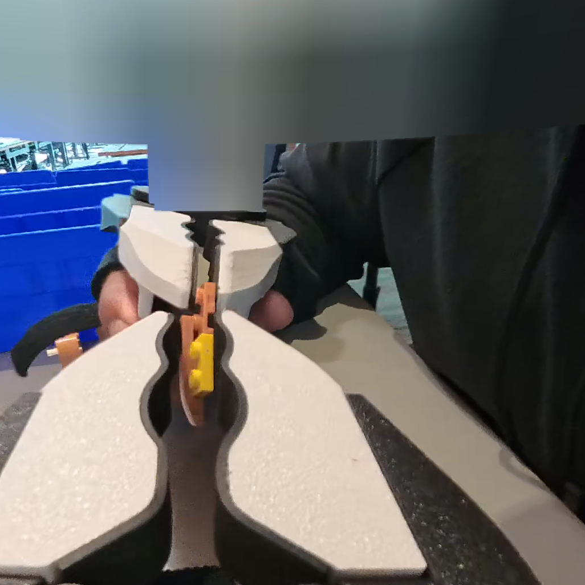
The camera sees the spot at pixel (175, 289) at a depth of 5.4 inches.
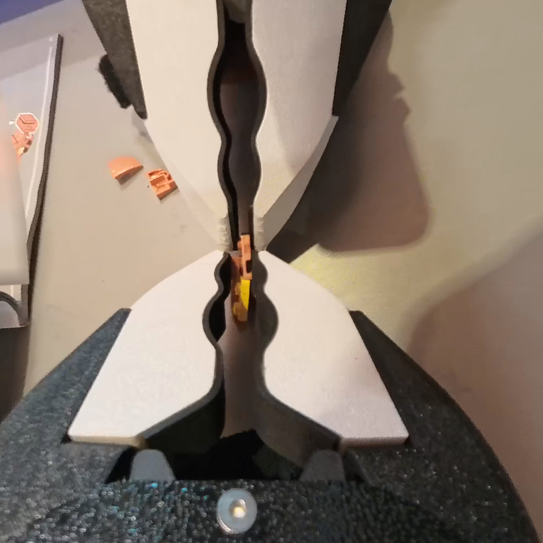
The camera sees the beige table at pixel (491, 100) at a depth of 6.1 inches.
